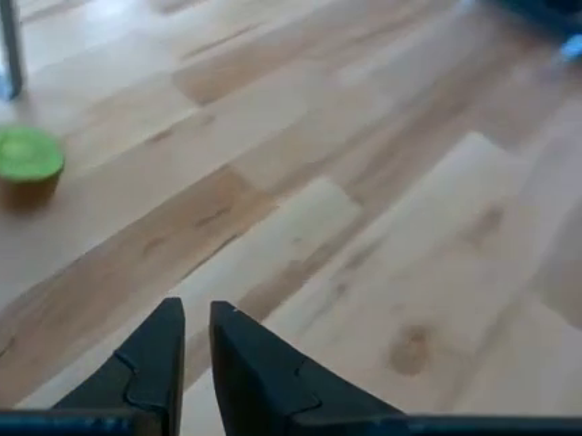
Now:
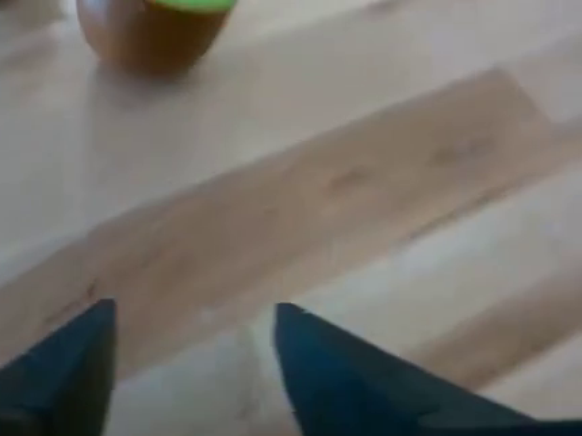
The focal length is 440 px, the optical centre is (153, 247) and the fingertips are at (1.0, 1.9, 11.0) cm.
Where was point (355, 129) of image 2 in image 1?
[152, 215]
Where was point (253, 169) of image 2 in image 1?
[95, 252]
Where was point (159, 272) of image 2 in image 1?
[49, 323]
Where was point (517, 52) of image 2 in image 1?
[236, 153]
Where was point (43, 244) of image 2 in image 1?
out of view
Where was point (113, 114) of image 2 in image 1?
[3, 237]
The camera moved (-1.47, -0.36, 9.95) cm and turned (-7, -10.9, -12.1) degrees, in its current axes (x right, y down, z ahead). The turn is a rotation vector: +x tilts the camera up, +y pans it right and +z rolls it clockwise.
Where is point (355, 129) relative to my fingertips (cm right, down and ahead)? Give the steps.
Same point in image 1: (152, 215)
Lens distortion: small
Corrected for the turn = (152, 215) rotated by (7, 10.9, 12.1) degrees = (250, 169)
Disparity in x = 250 - 355 = -105 px
Pixels from centre = 250 - 153 = 97 px
Depth = (focal length × move right - pixels from centre × move ahead) / disparity = (440 × (-1.47) - 97 × 9.95) / (-105) = (-646.8 - 965.15) / (-105) = -1611.95 / (-105) = 15.4 cm
Right of the camera = (x - centre x) × depth / focal length = (355 - 153) × 15.4 / 440 = 7.1 cm
Down from the camera = (y - centre y) × depth / focal length = (129 - 247) × 15.4 / 440 = -4.1 cm
From the fingertips = (right, down, depth) - fingertips = (7.1, -4.1, 15.4) - (1.0, 1.9, 11.0) = (6.1, -6.0, 4.4) cm
Between the fingers? no
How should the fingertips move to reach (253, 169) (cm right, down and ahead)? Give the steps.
Same point in image 1: (95, 252)
Lens distortion: small
Corrected for the turn = (95, 252) rotated by (7, 10.9, 12.1) degrees = (184, 195)
Disparity in x = 184 - 253 = -69 px
Pixels from centre = 184 - 153 = 31 px
Depth = (focal length × move right - pixels from centre × move ahead) / disparity = (440 × (-1.47) - 31 × 9.95) / (-69) = (-646.8 - 308.45) / (-69) = -955.25 / (-69) = 13.8 cm
Right of the camera = (x - centre x) × depth / focal length = (253 - 153) × 13.8 / 440 = 3.1 cm
Down from the camera = (y - centre y) × depth / focal length = (169 - 247) × 13.8 / 440 = -2.4 cm
From the fingertips = (right, down, depth) - fingertips = (3.1, -2.4, 13.8) - (1.0, 1.9, 11.0) = (2.1, -4.3, 2.8) cm
Between the fingers? no
